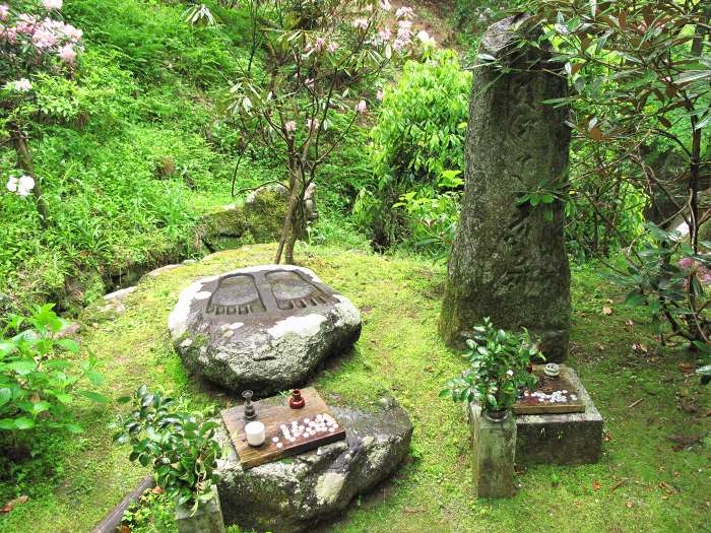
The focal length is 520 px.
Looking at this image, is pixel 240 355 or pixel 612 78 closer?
pixel 612 78

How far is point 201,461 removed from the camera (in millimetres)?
2225

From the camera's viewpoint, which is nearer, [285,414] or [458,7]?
[285,414]

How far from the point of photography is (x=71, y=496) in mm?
2812

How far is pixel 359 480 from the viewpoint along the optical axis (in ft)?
9.24

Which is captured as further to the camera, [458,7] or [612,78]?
[458,7]

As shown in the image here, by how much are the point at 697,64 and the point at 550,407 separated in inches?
73.9

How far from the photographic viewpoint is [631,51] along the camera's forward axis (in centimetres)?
259

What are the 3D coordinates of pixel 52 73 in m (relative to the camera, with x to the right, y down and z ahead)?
(-3.06, -1.95, 5.26)

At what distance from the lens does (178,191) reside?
19.3 feet

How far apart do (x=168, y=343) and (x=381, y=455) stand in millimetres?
1998

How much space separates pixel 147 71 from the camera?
8094mm

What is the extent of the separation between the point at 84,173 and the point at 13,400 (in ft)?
11.9

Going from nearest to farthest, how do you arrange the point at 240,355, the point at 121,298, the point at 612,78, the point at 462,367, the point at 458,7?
the point at 612,78
the point at 240,355
the point at 462,367
the point at 121,298
the point at 458,7

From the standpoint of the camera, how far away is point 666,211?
21.0 feet

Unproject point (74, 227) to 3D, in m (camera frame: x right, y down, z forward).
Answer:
(-2.63, -0.36, 4.88)

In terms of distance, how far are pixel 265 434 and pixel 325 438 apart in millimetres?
318

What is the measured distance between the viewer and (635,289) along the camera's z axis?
3.12 m

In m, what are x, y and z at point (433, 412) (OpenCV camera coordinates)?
(0.52, 0.98, 3.51)

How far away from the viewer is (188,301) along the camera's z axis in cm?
373

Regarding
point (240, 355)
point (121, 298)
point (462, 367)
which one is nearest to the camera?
point (240, 355)

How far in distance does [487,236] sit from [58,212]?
3947 mm

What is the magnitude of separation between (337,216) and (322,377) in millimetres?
4256
